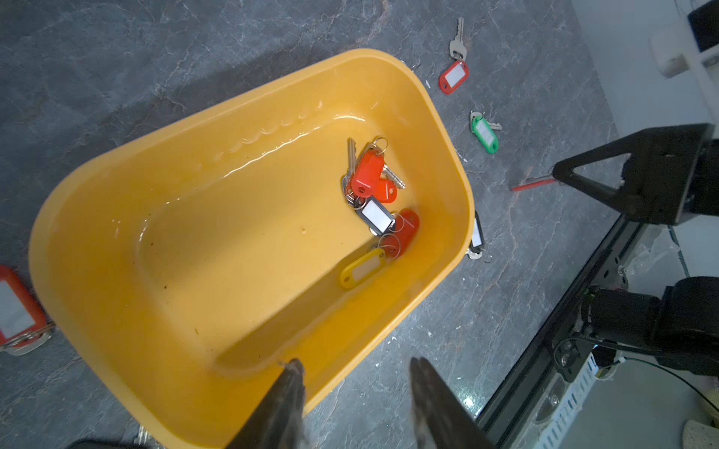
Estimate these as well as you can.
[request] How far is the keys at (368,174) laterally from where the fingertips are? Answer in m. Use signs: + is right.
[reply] +0.011
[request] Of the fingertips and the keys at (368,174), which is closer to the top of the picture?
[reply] the keys at (368,174)
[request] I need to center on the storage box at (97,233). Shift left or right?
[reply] left
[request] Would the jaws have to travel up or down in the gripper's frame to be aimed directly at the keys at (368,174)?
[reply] up
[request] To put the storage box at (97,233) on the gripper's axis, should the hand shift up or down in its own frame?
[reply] up
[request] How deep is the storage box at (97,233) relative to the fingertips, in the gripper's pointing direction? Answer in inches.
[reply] 2.2
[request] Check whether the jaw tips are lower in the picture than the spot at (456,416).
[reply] no
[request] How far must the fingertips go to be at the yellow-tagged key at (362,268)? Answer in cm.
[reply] 13.3
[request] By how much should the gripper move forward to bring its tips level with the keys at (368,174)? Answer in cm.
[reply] 16.1
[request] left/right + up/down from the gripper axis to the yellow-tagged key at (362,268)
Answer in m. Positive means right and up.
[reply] (+0.005, -0.046)
